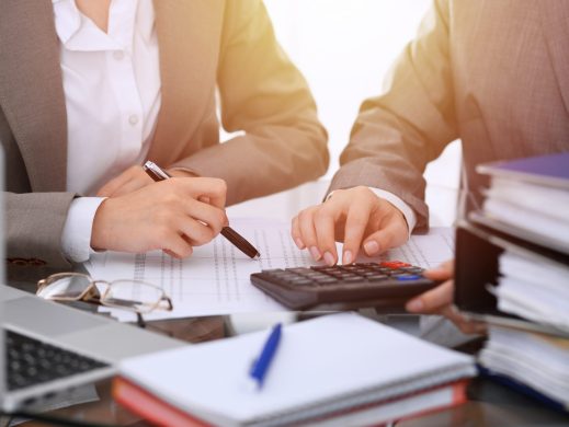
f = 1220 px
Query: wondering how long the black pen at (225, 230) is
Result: Around 0.149 m long.
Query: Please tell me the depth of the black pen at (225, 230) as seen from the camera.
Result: The black pen at (225, 230) sits about 1.239 m away.
